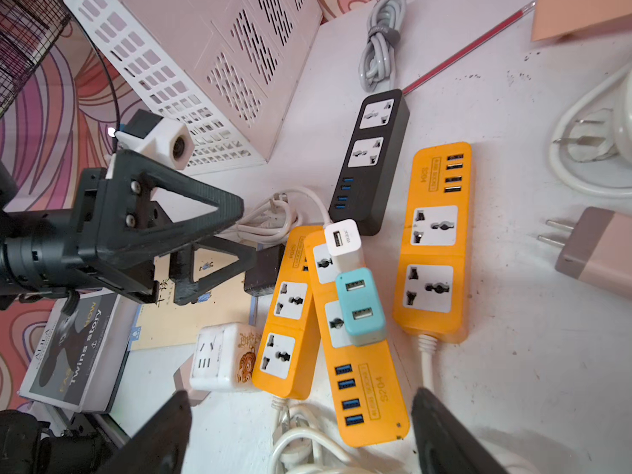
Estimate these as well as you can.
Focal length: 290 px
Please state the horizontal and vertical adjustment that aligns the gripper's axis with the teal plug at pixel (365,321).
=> To line the gripper up with the teal plug at pixel (365,321) in its own frame, it should move 0.038 meters to the right and 0.035 meters down.
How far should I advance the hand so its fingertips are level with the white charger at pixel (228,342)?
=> 0.140 meters.
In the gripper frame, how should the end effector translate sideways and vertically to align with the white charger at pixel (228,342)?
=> To line the gripper up with the white charger at pixel (228,342) in its own frame, it should move 0.072 meters to the left and 0.113 meters down.
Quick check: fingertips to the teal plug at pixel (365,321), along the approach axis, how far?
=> Approx. 0.080 meters.
